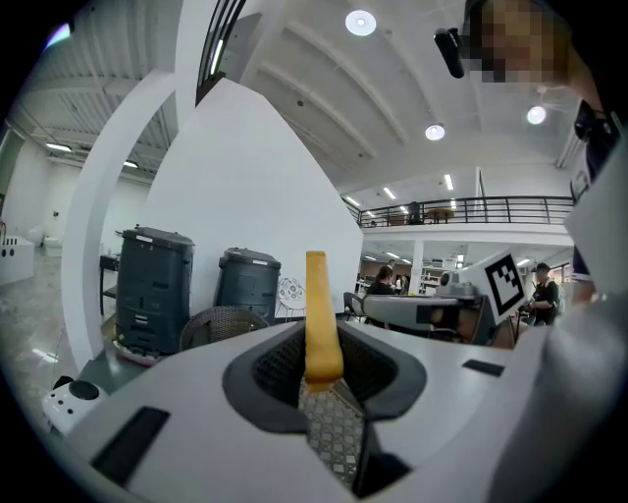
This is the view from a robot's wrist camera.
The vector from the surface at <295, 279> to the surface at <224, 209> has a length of 1.47 m.
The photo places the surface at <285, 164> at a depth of 2.20 m.
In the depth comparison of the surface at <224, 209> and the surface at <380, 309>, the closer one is the surface at <380, 309>.
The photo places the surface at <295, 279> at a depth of 2.36 m.
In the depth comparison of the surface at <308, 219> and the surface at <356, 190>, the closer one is the surface at <308, 219>.
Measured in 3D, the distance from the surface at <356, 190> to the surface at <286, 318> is 6.58 m.
